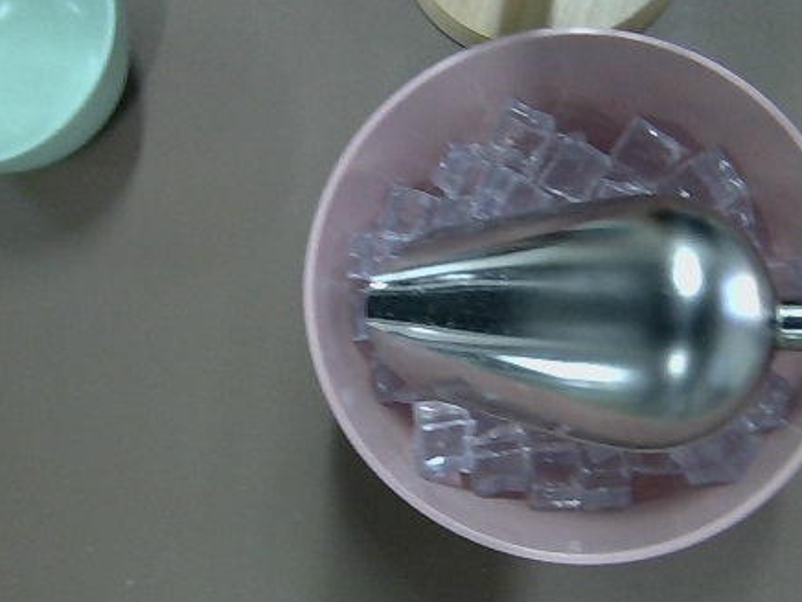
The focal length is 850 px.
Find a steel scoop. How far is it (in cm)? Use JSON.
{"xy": [626, 323], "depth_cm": 29.3}
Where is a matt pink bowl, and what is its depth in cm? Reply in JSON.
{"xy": [593, 78], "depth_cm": 34.8}
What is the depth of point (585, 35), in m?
0.33
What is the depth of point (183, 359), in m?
0.43
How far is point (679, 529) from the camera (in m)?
0.30
